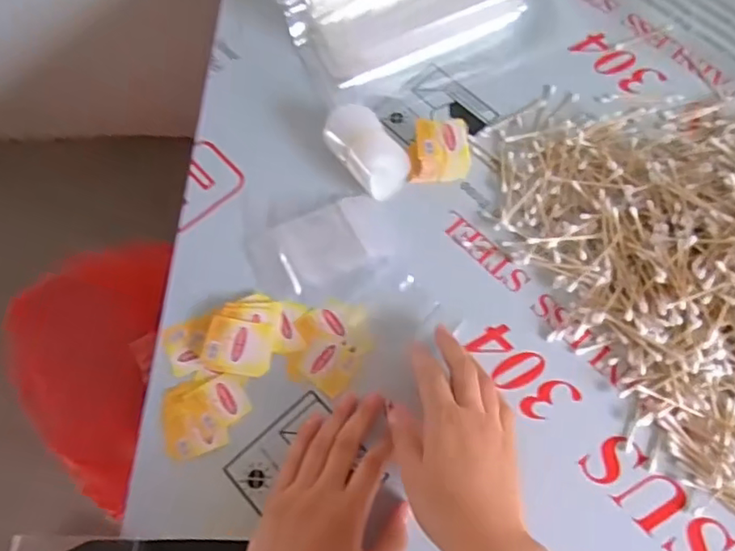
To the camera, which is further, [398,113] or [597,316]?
[398,113]

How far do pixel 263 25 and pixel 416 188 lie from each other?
257mm

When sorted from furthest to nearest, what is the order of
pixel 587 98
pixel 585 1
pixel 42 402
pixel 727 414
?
pixel 42 402, pixel 585 1, pixel 587 98, pixel 727 414

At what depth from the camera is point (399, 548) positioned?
0.414 meters

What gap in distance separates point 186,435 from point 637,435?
35.2 cm

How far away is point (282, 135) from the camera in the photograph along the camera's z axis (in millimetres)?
576

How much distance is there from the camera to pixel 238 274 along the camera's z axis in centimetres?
51.6

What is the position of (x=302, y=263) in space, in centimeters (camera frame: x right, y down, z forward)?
(-5.6, -1.0, 51.2)

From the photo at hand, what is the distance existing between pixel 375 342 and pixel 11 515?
1.658 ft

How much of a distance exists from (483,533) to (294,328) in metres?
0.230

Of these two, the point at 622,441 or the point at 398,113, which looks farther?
the point at 398,113

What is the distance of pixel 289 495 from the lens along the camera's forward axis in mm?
420

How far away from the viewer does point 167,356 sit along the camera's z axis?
492 millimetres

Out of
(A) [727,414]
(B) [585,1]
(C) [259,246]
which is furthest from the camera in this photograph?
(B) [585,1]

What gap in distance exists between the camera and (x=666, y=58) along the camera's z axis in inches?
23.49

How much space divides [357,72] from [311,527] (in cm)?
42.8

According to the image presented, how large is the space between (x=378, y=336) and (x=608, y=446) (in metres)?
0.201

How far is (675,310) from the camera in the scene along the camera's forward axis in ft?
1.471

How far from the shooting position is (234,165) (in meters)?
0.571

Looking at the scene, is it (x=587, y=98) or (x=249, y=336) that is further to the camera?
(x=587, y=98)

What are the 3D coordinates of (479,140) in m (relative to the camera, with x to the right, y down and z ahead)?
(0.109, -0.130, 0.559)

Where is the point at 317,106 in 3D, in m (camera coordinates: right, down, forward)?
(-0.050, -0.169, 0.586)

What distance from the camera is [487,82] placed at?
598 mm
